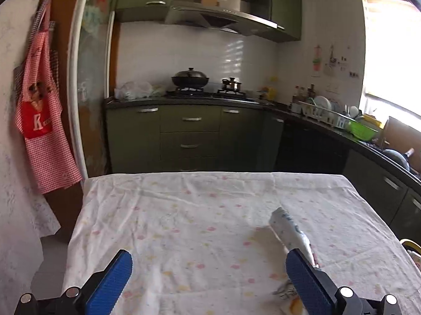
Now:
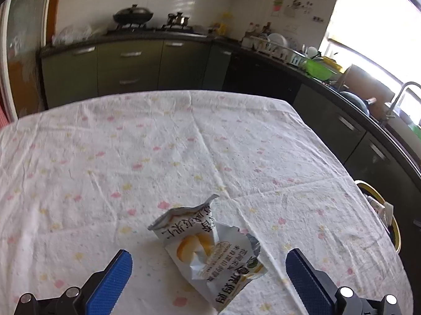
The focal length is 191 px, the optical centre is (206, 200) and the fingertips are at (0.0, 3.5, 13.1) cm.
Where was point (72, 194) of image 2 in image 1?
[194, 262]
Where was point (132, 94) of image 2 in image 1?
[226, 174]
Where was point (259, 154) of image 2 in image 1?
[330, 231]
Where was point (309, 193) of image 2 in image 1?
[368, 259]
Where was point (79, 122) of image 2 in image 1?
[183, 195]
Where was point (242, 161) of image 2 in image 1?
[320, 238]
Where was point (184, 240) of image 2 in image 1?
[295, 300]
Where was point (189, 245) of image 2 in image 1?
[299, 303]
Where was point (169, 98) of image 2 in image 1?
[258, 181]
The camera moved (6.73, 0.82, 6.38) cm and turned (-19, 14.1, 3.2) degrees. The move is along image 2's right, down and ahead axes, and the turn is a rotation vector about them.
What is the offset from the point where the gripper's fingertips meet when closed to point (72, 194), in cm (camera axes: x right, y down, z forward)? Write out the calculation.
Match in image 1: (194, 262)
Lens distortion: too large to triangulate
Depth ≈ 15.6 cm
Right of the camera ≈ -13.3 cm
Down from the camera ≈ -0.6 cm
From the fingertips = (right, down, depth) − fingertips = (-13.3, -0.6, 15.6) − (0.0, 3.5, 13.1) = (-13.3, -4.1, 2.5) cm
Between the fingers? no
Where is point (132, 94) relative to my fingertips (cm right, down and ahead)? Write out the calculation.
Match in image 1: (226, 174)
Lens distortion: too large to triangulate
Depth ≈ 25.4 cm
Right of the camera ≈ -11.8 cm
Down from the camera ≈ -16.9 cm
From the fingertips = (right, down, depth) − fingertips = (-11.8, -16.9, 25.4) − (0.0, 3.5, 13.1) = (-11.8, -20.4, 12.3) cm
Between the fingers? no
